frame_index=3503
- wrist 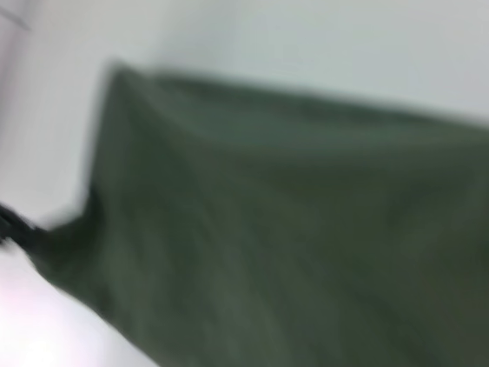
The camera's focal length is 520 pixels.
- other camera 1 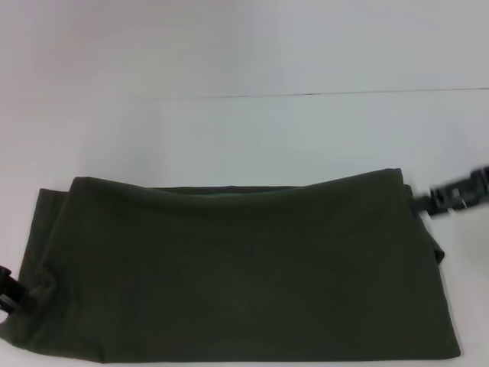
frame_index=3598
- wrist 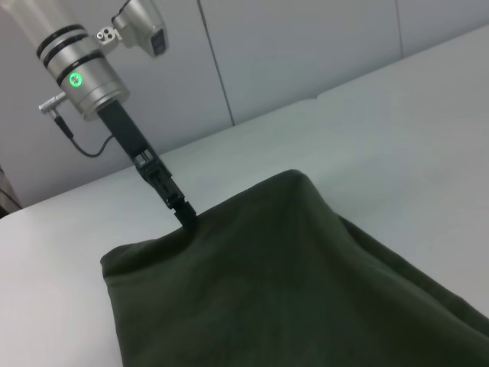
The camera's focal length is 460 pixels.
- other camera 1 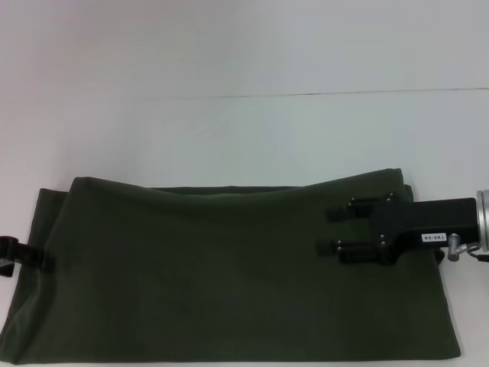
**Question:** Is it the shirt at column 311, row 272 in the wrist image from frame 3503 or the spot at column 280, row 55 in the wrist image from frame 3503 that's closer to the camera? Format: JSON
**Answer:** {"estimate": "shirt at column 311, row 272 in the wrist image from frame 3503"}

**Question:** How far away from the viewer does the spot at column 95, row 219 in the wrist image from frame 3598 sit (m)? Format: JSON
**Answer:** {"estimate_m": 0.655}

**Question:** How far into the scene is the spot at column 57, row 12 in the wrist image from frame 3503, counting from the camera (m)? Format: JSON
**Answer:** {"estimate_m": 0.875}

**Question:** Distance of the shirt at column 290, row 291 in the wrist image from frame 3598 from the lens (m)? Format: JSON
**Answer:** {"estimate_m": 0.404}

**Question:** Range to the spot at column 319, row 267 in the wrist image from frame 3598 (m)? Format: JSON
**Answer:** {"estimate_m": 0.417}

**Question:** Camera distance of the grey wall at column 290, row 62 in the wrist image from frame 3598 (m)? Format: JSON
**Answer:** {"estimate_m": 0.893}

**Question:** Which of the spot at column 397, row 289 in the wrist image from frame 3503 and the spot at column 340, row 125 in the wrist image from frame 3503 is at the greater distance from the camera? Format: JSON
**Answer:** {"estimate": "spot at column 340, row 125 in the wrist image from frame 3503"}

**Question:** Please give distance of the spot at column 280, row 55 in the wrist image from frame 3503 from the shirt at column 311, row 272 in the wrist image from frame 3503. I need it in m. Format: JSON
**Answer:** {"estimate_m": 0.213}

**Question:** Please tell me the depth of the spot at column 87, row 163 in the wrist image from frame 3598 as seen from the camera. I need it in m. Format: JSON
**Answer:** {"estimate_m": 0.826}

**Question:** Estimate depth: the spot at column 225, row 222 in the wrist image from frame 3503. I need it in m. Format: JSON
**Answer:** {"estimate_m": 0.476}

